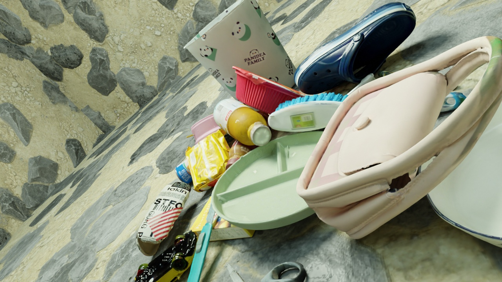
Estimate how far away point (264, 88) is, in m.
0.744
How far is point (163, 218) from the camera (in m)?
0.704
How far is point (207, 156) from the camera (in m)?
0.777
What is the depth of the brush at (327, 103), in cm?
58.2
